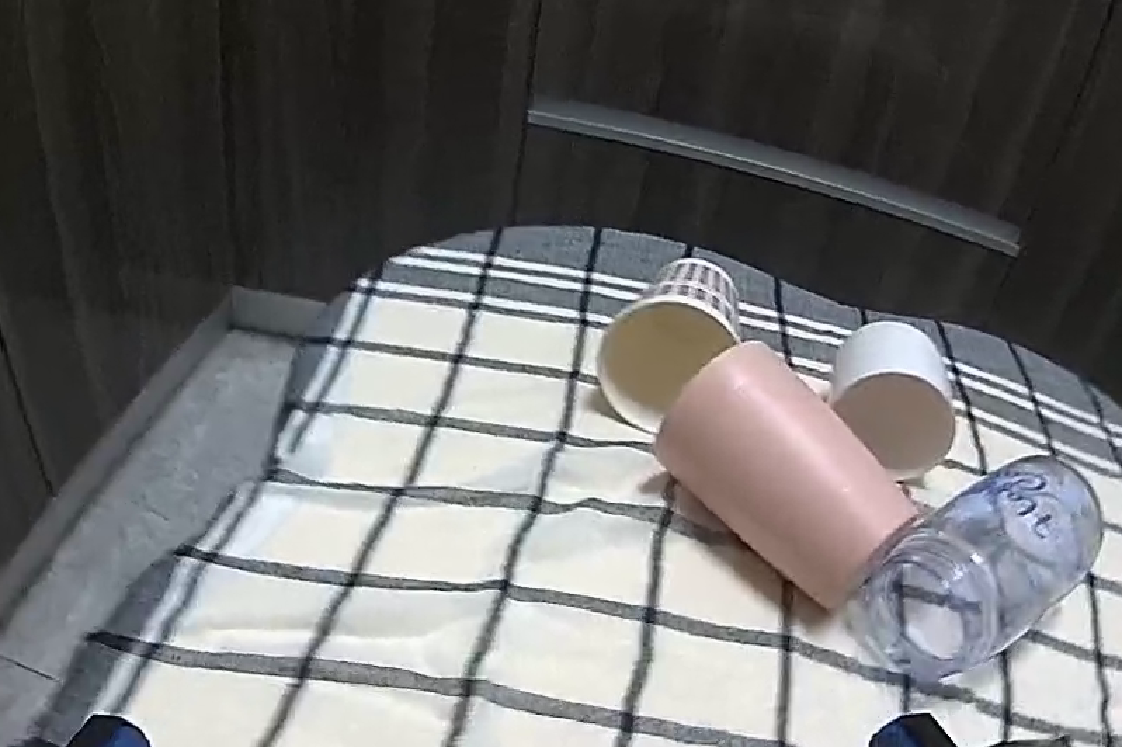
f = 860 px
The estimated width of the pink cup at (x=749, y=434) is 0.067 metres.
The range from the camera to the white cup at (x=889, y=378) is 0.388 metres.
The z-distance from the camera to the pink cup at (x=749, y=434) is 0.350 metres.
